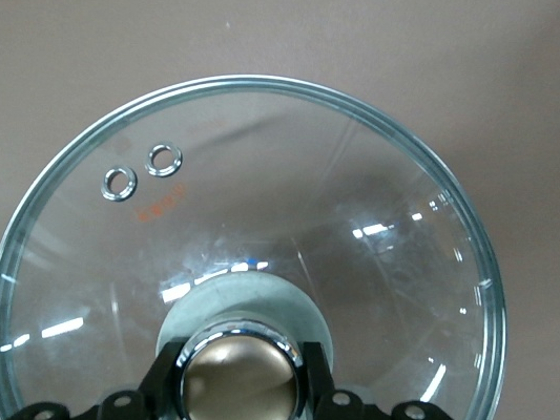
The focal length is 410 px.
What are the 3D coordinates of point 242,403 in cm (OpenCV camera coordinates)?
(-1.2, 6.4, 13.3)

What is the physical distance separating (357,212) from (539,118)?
0.160 meters

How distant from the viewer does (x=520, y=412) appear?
0.347 m

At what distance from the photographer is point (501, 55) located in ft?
0.959

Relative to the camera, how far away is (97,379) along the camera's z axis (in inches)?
8.04

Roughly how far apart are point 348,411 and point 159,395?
0.188 ft

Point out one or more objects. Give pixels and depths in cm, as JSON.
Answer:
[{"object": "metal knob", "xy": [239, 390], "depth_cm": 13.3}]

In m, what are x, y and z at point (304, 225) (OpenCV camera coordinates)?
(0.016, 0.010, 0.280)

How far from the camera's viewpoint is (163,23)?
0.296m

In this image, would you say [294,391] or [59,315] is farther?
[59,315]

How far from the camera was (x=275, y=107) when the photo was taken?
0.207 m

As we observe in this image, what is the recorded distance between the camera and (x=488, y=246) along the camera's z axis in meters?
0.194

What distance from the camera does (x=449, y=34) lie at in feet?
0.954

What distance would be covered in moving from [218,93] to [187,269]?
0.313ft

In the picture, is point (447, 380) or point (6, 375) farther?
point (447, 380)

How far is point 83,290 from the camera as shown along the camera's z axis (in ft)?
0.672

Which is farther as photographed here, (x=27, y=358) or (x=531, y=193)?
(x=531, y=193)

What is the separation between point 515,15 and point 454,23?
0.136 ft
